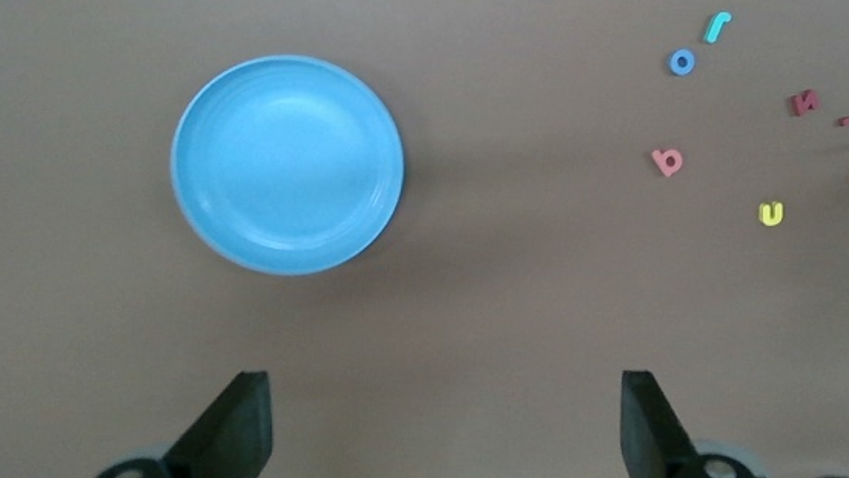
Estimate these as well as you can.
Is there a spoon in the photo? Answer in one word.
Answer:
No
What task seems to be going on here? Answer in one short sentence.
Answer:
A gripper seems to be getting ready to pick up small colourful letters, perhaps to put them on the plate.
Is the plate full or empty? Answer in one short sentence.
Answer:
The plate is empty.
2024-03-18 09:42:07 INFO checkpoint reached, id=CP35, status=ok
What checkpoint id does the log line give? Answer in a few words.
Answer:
CP35
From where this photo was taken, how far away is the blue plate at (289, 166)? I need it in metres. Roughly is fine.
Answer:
around 0.54 meters
